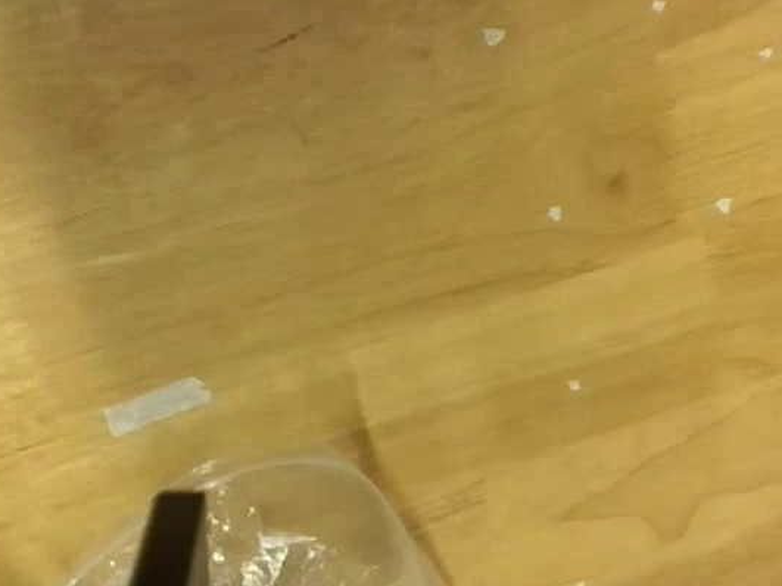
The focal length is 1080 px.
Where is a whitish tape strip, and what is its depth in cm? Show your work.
Location: (183, 395)
Opposite edges: (108, 424), (204, 387)
Span in the image = √((204 − 108)² + (424 − 387)²) = 103 px
Actual span ≈ 3.9 cm
Distance = focal length × actual span / span in the image = 1080 × 3.9 / 103 = 40.9 cm
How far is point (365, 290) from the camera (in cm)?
40.9
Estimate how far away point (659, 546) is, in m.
0.495
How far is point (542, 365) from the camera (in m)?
0.439
